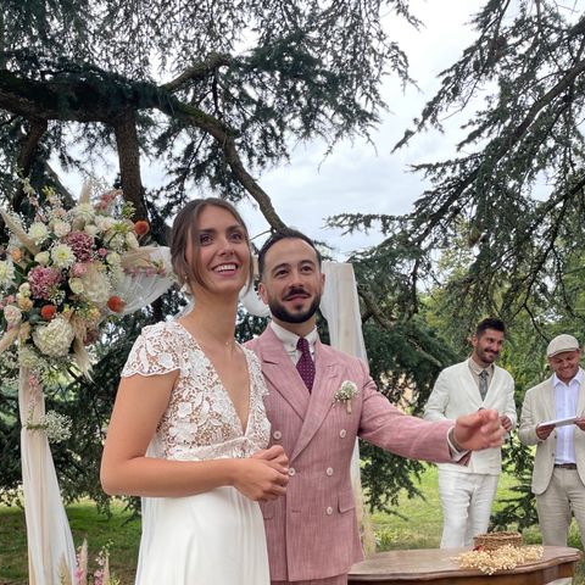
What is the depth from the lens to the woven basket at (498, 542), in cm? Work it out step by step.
Edge pixels: (473, 543), (522, 538)
Real span across the line of sight ≈ 26.4 cm
Apparent span = √((522 - 473)² + (543 - 538)²) = 49 px
Focal length ≈ 810 px
Depth = focal length × real span / apparent span = 810 × 26.4 / 49 = 436.4 cm
